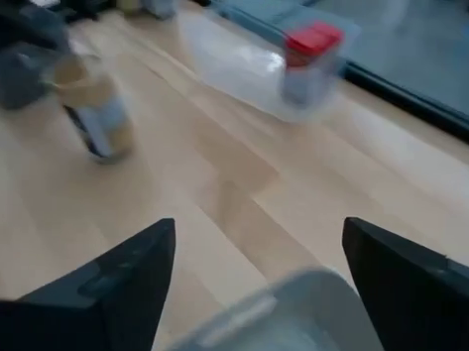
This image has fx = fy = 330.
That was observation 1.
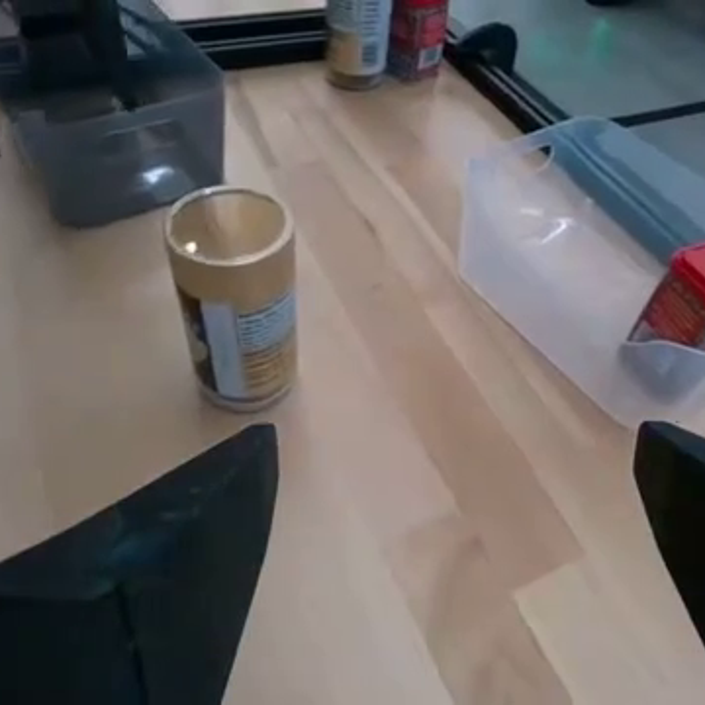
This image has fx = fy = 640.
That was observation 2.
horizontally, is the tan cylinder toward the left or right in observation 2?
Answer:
left
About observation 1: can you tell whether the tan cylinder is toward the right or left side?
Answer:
left
